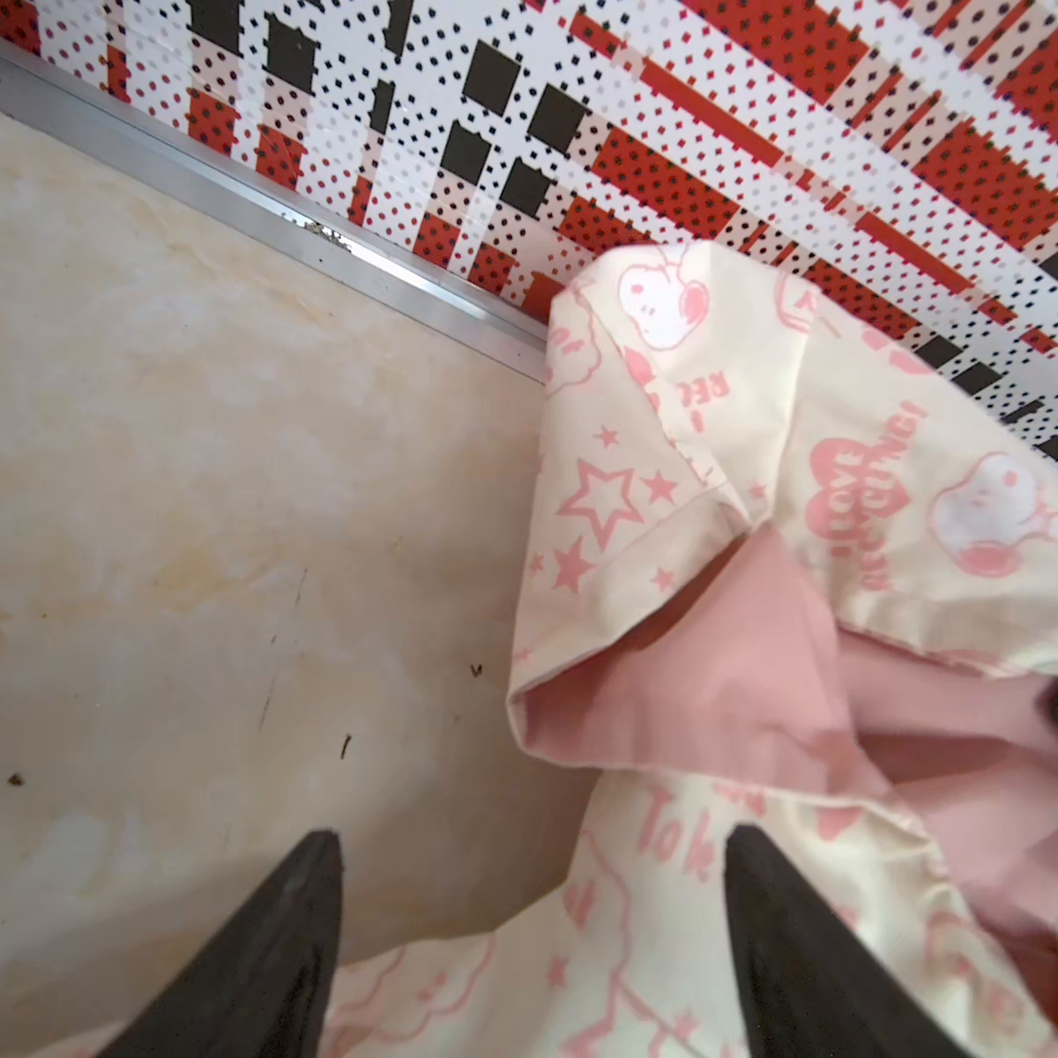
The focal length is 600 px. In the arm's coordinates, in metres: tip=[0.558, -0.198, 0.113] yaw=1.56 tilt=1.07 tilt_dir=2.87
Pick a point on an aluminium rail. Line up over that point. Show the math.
Aluminium rail: at (406, 273)
Spot straight below the gripper: (386, 881)
Gap right in the picture ≈ -0.018 m (as if seen from straight overhead; perspective puts the point's pixel right of the landing spot)
Gap up in the picture ≈ 0.251 m
Picture right, in the arm's axes = (cos(yaw), sin(yaw)) = (cos(1.56), sin(1.56)) = (0.011, 1.000)
Picture up, in the arm's axes = (-sin(yaw), cos(yaw)) = (-1.000, 0.011)
Move = gap right × picture right + gap up × picture up = -0.018 × (0.011, 1.000) + 0.251 × (-1.000, 0.011) = (-0.251, -0.015) m
Goal = tip + move = (0.558, -0.198) + (-0.251, -0.015) = (0.307, -0.213) m
Length of the move = √((-0.251)² + (-0.015)²) = 0.251 m
Lined up to begin with (within 0.02 m)? 0.251 ≥ 0.02, so no
